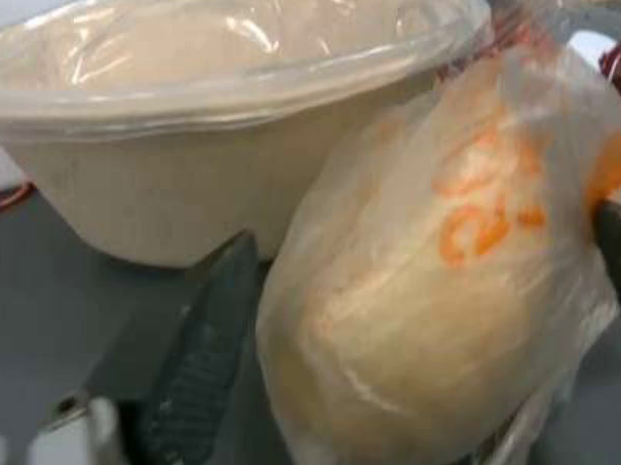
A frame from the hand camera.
| the spot at pixel <23, 25> distance from lens | 238 millimetres. |
| lens-to-spot at pixel <387, 98> distance | 154 millimetres. |
| the spot at pixel <391, 31> vs the spot at pixel <480, 214> depth delta | 117 millimetres. |
| the spot at pixel <0, 424> camera distance | 166 millimetres. |
| the spot at pixel <471, 283> depth from viewpoint | 93 millimetres. |
| the spot at pixel <137, 242> depth value | 196 millimetres. |
| the spot at pixel <391, 31>–the spot at pixel <471, 283> distance | 138 millimetres. |
